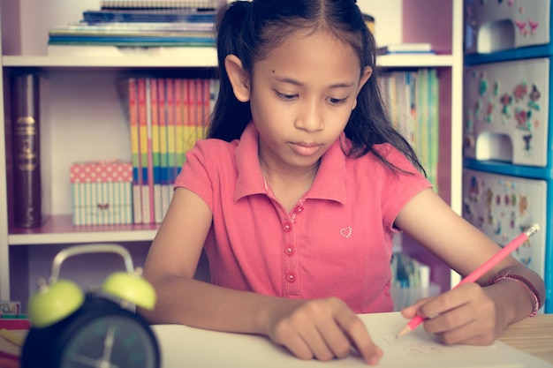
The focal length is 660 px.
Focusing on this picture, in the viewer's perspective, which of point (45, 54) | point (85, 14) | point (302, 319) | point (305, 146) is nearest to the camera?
point (302, 319)

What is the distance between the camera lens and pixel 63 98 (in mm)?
1800

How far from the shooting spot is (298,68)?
3.05 ft

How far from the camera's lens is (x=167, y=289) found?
0.83m

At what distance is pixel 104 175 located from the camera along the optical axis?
1.59 m

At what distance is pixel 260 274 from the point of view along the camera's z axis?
1076mm

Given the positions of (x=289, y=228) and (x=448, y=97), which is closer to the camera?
(x=289, y=228)

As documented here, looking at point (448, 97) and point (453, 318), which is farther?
point (448, 97)

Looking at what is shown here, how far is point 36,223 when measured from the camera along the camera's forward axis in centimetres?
155

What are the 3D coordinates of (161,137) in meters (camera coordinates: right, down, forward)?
(-0.28, -0.11, 1.60)

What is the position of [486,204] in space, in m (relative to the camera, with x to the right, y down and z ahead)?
(0.54, 0.05, 1.68)

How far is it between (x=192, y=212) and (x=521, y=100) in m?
0.89

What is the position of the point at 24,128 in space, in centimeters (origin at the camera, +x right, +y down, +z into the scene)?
(-58, -13, 151)

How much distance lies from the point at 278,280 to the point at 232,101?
0.34m

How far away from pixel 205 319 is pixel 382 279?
469 millimetres

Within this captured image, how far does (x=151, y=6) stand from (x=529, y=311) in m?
1.14

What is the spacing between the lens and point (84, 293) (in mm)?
432

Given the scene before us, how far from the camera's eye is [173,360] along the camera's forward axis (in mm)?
606

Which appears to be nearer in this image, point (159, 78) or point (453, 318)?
point (453, 318)

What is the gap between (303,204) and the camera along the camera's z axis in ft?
3.48

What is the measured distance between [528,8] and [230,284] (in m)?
0.93

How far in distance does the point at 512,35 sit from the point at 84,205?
1150 millimetres

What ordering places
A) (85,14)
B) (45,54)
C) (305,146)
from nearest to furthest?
(305,146) → (85,14) → (45,54)
